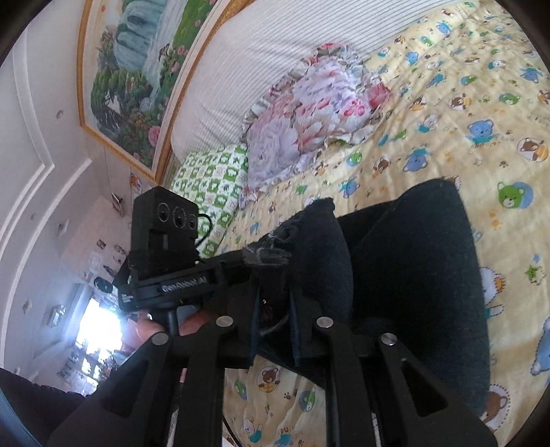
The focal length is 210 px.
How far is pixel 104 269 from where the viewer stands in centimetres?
227.5

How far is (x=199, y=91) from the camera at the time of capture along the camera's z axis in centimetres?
56.2

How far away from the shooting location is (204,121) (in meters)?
0.651

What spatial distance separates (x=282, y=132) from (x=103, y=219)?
10.334ft

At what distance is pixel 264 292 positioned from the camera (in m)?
0.106

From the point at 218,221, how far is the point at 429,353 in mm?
565

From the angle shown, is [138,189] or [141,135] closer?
[141,135]

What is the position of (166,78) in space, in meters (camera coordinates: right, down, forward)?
(-0.516, -0.717, 0.741)

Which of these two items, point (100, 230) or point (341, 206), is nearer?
point (341, 206)

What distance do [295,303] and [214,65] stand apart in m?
0.662

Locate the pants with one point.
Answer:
(413, 257)

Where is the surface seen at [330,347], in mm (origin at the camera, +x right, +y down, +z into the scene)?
(20, 42, 63)

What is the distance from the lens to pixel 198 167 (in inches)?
26.50

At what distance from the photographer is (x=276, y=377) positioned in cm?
16.9

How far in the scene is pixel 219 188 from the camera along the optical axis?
1.988 feet

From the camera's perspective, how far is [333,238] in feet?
0.386

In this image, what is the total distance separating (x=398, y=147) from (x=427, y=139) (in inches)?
1.68

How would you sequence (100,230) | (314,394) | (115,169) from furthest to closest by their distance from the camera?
(100,230) > (115,169) > (314,394)
